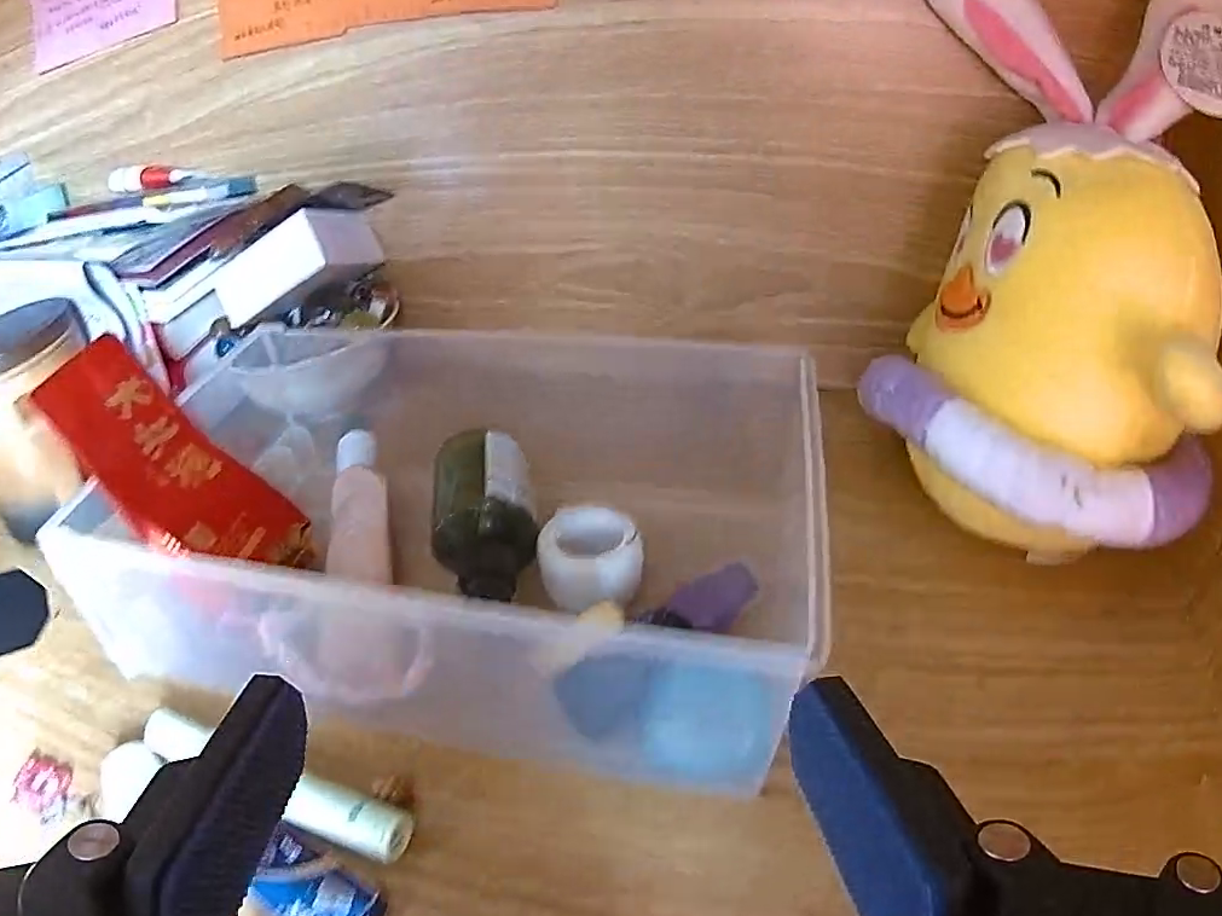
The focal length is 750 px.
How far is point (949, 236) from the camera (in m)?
0.325
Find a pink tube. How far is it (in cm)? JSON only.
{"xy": [358, 515], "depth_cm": 31.1}
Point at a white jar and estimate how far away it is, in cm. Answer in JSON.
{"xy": [589, 557], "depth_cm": 27.2}
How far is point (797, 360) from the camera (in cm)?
27.8
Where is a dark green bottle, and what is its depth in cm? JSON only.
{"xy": [482, 506], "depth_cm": 27.0}
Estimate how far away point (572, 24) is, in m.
0.317
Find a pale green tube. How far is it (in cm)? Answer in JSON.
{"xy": [340, 806], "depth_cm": 20.5}
